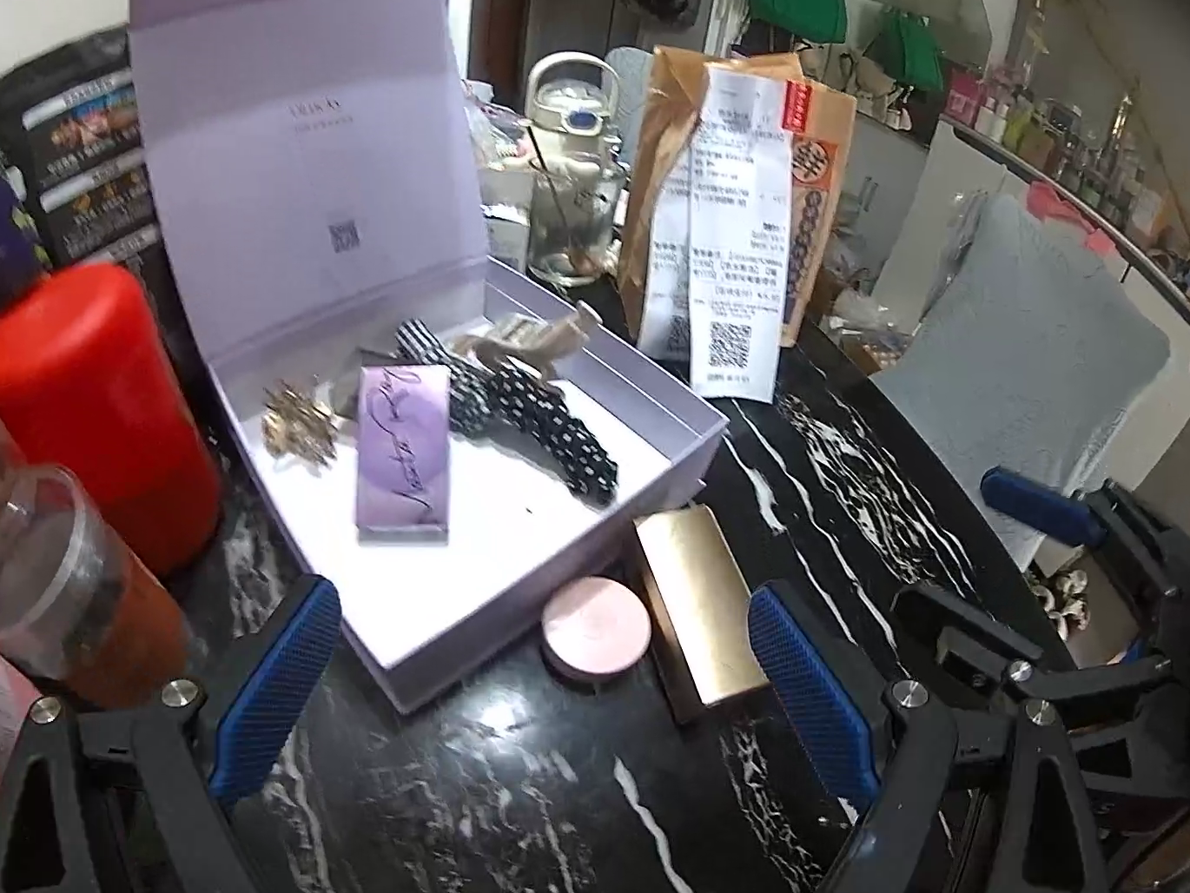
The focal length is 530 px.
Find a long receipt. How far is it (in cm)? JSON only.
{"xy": [732, 234], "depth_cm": 35.1}
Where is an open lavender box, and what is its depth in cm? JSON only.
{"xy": [542, 563], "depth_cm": 21.6}
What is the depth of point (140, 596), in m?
0.172
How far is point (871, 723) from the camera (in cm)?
6.1
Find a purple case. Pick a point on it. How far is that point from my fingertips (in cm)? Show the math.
Where the fingertips would meet: at (538, 569), depth ≈ 13.1 cm
Purple case: at (403, 451), depth ≈ 27.9 cm
Ahead = object depth − fingertip depth = 27.9 − 13.1 = 14.8 cm
Right of the fingertips ≈ -7.2 cm
Down from the fingertips ≈ -2.4 cm
Distance = √(ahead² + right² + down²) = √(14.8² + (-7.2)² + (-2.4)²) = 16.6 cm
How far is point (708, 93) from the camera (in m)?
0.314
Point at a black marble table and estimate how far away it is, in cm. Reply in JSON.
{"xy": [542, 841], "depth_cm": 17.9}
